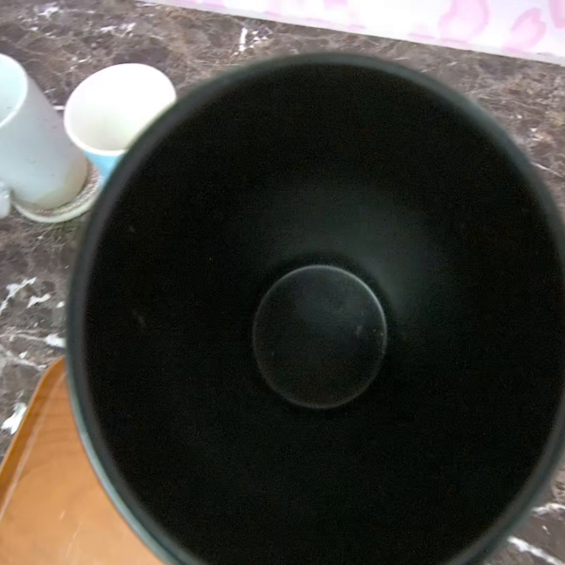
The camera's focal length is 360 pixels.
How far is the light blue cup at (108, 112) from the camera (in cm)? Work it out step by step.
Physical span ≈ 8.2 cm
Opposite edges: (79, 147), (149, 66)
Span in pixels = sqrt((149 - 79)^2 + (147 - 66)^2) = 107 px
Distance from the camera = focal length * physical span / span in pixels = 360 * 8.2 / 107 = 27.6 cm
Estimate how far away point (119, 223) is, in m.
0.063
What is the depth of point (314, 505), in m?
0.089
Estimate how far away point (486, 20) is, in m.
0.442
